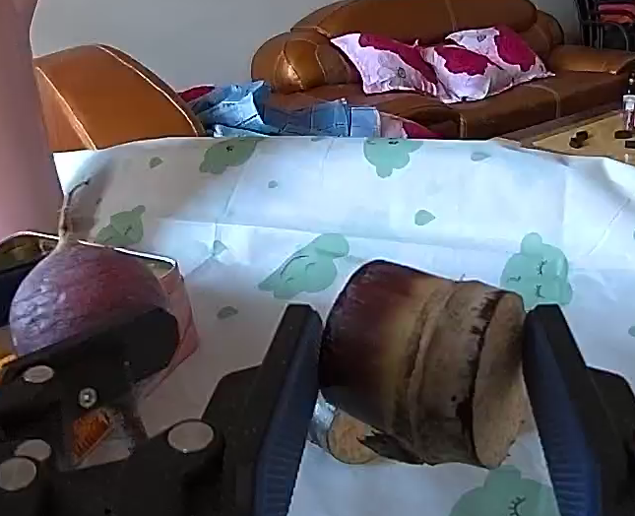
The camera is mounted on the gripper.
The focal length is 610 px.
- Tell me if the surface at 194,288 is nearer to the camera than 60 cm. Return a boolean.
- true
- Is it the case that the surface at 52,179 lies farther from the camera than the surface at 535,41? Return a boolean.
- false
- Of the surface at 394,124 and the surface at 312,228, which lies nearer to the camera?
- the surface at 312,228
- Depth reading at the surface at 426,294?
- 11.4 cm
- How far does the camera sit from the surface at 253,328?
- 34.7 cm
